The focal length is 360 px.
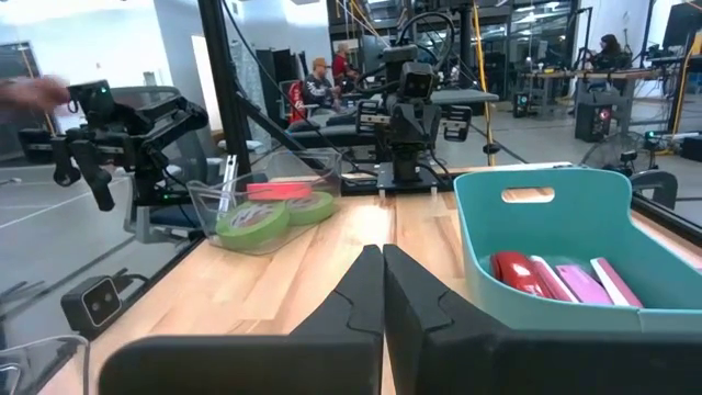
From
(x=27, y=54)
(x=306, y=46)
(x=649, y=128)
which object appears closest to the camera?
(x=27, y=54)

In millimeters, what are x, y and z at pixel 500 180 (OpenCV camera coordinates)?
(189, -25, 440)

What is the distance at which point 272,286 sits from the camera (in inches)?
18.11

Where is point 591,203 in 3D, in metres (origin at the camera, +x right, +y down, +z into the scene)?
(0.280, 0.004, 0.405)

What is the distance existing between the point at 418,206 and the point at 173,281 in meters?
0.43

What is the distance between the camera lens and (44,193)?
406.9cm

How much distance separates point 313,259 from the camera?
521mm

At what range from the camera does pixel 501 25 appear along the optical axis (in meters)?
5.25

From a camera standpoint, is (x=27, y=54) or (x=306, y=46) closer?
(x=27, y=54)

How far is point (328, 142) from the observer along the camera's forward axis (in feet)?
4.20

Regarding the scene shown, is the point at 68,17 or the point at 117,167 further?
the point at 68,17

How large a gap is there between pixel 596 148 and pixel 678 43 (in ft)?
8.27

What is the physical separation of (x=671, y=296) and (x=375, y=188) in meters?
0.53

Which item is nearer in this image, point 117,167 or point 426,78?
point 426,78

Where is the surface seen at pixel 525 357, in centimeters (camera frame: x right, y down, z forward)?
(1.8, 1.6, 3.6)

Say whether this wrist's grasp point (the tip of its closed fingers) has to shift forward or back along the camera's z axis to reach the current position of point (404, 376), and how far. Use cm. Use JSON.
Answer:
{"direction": "back", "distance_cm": 3.2}

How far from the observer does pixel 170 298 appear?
455 millimetres

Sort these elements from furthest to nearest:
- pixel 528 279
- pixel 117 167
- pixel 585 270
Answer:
pixel 117 167 → pixel 585 270 → pixel 528 279

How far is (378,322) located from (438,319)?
0.01 m

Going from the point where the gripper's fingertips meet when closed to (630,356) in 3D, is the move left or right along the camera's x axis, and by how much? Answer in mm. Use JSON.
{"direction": "right", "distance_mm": 17}

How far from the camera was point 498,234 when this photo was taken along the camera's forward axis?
1.481 feet

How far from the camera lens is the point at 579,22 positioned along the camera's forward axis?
16.202ft

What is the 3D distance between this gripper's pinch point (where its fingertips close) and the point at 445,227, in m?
0.49

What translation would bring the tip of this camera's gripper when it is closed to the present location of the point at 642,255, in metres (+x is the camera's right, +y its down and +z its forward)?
(0.275, 0.035, 0.232)

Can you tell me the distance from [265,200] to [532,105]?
6046mm

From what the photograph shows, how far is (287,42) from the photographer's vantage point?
17.451 ft

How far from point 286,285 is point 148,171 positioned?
1.821ft
